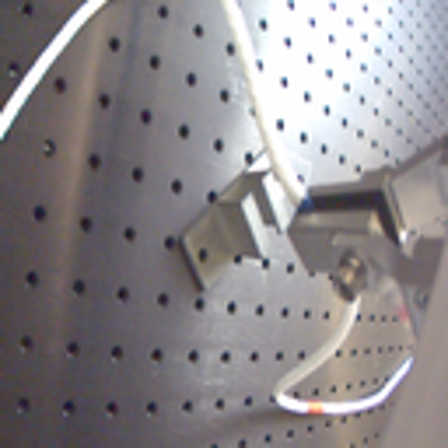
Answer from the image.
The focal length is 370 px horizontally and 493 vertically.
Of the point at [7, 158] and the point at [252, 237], the point at [252, 237] is higher.
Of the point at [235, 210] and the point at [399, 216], the point at [399, 216] is higher.
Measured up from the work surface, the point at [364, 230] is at 12.6 cm.
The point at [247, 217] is 2.9 cm above the work surface.
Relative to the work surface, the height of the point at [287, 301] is 0.0 cm.
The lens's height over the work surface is 18.6 cm.
